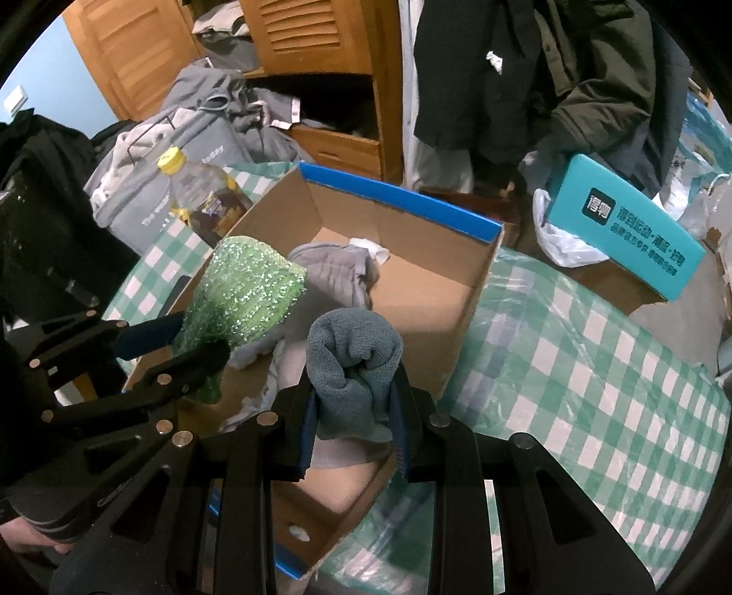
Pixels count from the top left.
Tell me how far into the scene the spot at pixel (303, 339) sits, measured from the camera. I'd say 22.5 centimeters.
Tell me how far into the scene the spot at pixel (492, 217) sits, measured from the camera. I'd say 61.5 centimeters.
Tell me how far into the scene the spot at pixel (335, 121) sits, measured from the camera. I'd say 87.6 centimeters.
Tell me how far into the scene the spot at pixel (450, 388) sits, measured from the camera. I'd say 24.8 centimeters.
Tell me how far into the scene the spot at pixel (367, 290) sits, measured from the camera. I'd say 30.4 centimeters.
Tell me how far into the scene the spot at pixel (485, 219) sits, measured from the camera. I'd say 20.3 centimeters.
